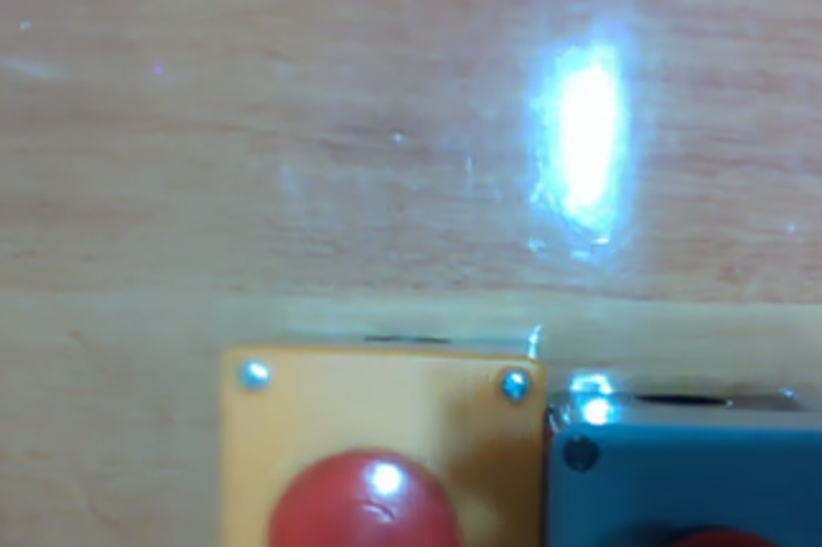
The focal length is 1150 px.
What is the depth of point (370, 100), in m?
0.31
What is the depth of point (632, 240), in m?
0.31
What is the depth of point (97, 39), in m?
0.31
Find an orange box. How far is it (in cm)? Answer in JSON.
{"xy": [324, 400], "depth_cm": 25.4}
